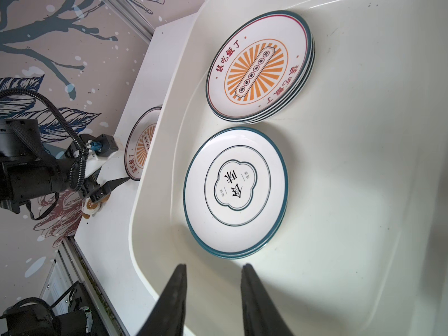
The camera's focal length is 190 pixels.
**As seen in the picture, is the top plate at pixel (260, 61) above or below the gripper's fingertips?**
above

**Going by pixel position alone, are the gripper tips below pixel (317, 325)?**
no

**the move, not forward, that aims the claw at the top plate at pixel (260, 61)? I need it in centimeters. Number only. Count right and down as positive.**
[8.2, -9.1]

